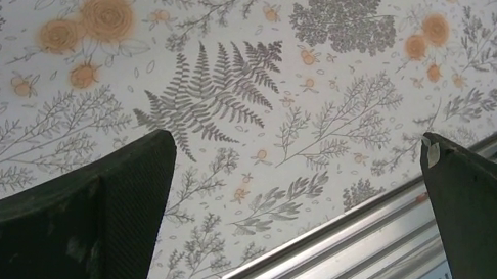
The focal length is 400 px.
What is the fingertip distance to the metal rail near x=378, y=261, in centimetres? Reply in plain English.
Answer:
I'd put it at 33.0 cm.
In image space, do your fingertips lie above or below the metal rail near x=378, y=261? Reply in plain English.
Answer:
The fingertips appear above the metal rail near x=378, y=261 in the camera image.
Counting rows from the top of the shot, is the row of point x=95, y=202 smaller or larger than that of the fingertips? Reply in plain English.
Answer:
The row number is larger for point x=95, y=202.
